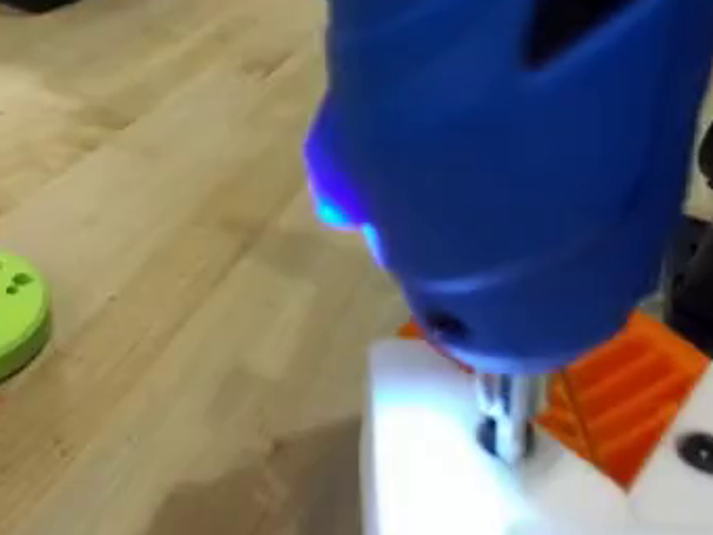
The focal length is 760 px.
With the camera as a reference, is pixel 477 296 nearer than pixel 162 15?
Yes

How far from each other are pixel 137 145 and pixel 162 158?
0.02 metres

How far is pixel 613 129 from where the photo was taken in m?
0.11

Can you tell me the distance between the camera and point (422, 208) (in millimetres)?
120

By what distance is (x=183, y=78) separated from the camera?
24.12 inches

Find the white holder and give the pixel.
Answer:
[594, 521]

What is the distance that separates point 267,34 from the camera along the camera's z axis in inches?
27.86

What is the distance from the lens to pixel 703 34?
112 millimetres

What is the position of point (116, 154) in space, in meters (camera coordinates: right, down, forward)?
(-0.162, -0.077, 0.510)

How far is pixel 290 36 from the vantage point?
712 millimetres

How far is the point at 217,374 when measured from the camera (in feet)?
1.23

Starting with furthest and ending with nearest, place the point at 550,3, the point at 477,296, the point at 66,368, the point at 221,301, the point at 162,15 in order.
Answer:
1. the point at 162,15
2. the point at 221,301
3. the point at 66,368
4. the point at 477,296
5. the point at 550,3

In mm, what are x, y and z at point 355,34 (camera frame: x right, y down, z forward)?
(0, -35, 114)

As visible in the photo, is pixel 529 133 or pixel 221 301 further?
pixel 221 301

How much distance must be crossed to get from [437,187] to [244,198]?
15.39 inches

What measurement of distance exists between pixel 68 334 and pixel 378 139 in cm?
30.6

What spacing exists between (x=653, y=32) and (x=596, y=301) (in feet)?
0.15

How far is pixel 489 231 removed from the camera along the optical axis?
0.388ft
